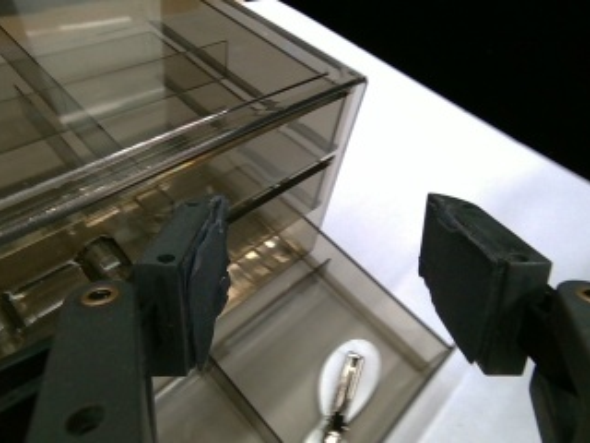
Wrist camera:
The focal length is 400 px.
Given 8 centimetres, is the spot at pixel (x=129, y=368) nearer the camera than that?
Yes

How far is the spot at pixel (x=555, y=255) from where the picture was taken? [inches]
Approximately 9.8 inches

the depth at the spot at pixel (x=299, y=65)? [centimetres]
Approximately 14.9 centimetres

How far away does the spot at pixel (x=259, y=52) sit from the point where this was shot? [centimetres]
Approximately 16.2 centimetres

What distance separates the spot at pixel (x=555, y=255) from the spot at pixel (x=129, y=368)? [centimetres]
Approximately 26.9 centimetres

